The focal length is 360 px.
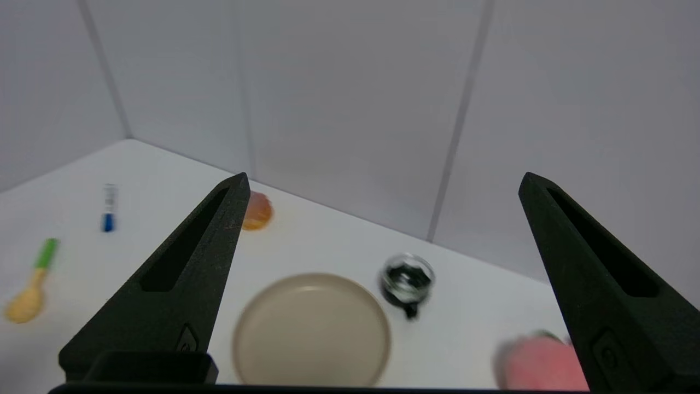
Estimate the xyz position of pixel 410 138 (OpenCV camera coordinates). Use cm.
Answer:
(9.5, -10.4, 58.4)

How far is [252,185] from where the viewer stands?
0.81 meters

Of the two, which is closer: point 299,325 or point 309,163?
point 299,325

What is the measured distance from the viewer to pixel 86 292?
51.5 cm

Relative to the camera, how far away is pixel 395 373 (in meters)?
0.47

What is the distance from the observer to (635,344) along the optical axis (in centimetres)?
7.1

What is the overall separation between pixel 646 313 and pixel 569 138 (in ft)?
1.59

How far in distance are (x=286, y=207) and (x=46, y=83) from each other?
1.774 feet

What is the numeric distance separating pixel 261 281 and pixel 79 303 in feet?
0.82

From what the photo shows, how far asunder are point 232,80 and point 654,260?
0.77 meters

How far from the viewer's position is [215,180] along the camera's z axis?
80.9 cm

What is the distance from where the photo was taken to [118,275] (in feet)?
1.80

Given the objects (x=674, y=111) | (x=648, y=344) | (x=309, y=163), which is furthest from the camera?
(x=309, y=163)

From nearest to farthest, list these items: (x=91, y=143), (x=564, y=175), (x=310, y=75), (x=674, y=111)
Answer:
(x=674, y=111), (x=564, y=175), (x=310, y=75), (x=91, y=143)

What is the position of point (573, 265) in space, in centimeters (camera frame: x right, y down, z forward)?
(5.8, 1.7, 9.3)

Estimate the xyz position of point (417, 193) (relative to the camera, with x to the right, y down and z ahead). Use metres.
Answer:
(0.116, -0.014, 0.642)

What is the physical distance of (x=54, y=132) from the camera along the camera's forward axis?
756 mm

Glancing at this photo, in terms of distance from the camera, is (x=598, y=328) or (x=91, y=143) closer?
(x=598, y=328)

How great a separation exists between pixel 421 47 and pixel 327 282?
0.38m

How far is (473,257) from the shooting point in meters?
0.67

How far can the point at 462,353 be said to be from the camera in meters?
0.50

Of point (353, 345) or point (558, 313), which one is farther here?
point (558, 313)
